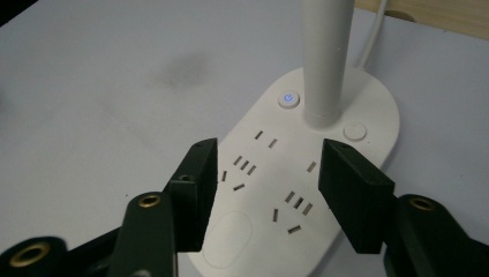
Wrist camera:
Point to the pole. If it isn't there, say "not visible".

(324, 57)

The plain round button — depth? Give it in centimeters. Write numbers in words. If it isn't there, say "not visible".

sixteen centimetres

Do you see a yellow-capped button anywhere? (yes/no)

no

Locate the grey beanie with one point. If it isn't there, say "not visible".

not visible

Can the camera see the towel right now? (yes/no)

no

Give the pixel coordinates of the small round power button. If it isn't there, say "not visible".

(290, 99)

